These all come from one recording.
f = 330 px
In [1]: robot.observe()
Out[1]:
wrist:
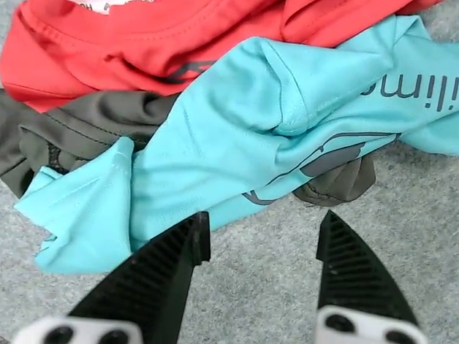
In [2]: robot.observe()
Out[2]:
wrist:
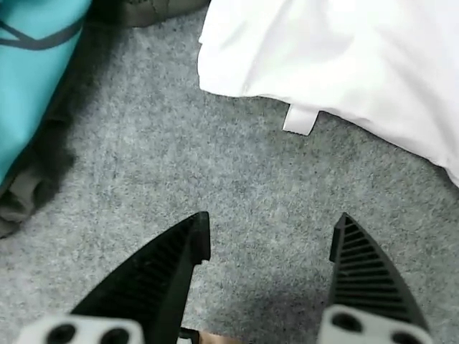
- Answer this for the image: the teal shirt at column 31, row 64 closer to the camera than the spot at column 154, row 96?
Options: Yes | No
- Yes
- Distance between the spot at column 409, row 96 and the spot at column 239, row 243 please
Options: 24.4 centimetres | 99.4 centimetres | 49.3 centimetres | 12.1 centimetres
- 12.1 centimetres
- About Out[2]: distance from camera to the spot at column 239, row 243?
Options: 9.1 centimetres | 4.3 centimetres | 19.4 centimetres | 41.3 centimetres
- 19.4 centimetres
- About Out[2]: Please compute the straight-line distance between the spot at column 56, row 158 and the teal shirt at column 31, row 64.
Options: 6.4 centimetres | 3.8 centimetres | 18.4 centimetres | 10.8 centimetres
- 6.4 centimetres
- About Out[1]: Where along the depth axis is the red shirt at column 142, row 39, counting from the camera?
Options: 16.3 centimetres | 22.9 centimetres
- 16.3 centimetres
